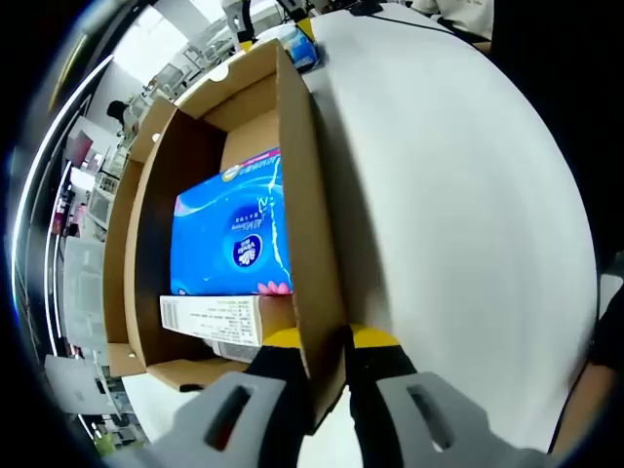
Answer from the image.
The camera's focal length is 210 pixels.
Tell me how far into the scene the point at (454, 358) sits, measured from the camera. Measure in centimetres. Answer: Approx. 11.2 cm.
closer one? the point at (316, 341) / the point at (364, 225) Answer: The point at (316, 341).
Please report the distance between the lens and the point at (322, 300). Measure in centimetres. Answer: Approx. 10.3 cm.
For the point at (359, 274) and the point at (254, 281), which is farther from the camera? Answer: The point at (359, 274).
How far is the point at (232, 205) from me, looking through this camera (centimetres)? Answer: Approx. 12.6 cm.
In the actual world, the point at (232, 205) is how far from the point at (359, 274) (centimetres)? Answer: Approx. 10.4 cm.
